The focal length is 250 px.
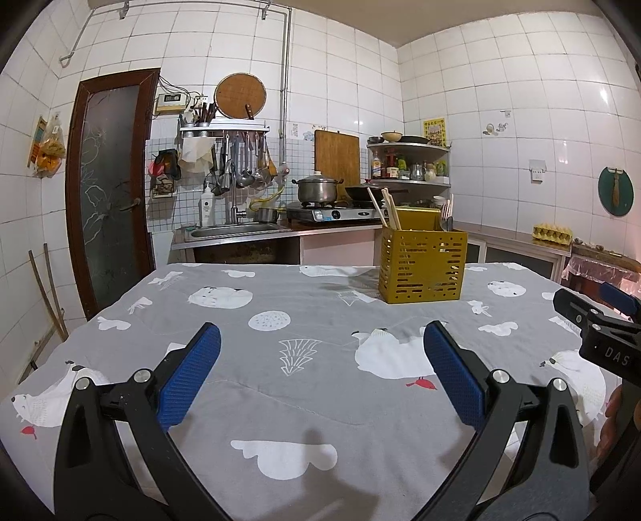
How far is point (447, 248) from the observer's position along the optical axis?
395mm

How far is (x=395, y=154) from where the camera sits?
1.99 m

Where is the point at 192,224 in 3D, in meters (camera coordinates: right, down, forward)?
(-0.818, -0.199, 1.430)

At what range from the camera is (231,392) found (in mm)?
202

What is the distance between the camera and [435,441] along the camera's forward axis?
141 millimetres

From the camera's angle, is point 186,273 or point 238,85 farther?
point 238,85

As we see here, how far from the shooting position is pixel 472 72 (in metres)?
1.40

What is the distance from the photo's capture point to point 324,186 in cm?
142.9

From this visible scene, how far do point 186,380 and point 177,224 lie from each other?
157.9 centimetres

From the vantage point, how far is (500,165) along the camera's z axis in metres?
1.47

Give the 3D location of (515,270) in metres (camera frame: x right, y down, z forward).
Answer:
(0.569, 0.044, 0.557)

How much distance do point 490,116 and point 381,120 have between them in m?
1.04

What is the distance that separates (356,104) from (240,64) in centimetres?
105.7

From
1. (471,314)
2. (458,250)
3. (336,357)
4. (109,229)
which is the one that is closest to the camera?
(336,357)

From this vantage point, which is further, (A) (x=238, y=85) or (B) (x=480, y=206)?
(B) (x=480, y=206)

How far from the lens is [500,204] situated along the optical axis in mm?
1539

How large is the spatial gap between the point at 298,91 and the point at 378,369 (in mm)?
1933

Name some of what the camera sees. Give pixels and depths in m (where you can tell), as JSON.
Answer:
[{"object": "sink counter", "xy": [236, 233]}, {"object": "brown door", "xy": [110, 180]}, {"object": "yellow slotted utensil caddy", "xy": [422, 266], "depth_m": 0.401}, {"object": "pot", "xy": [318, 190], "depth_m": 1.424}]
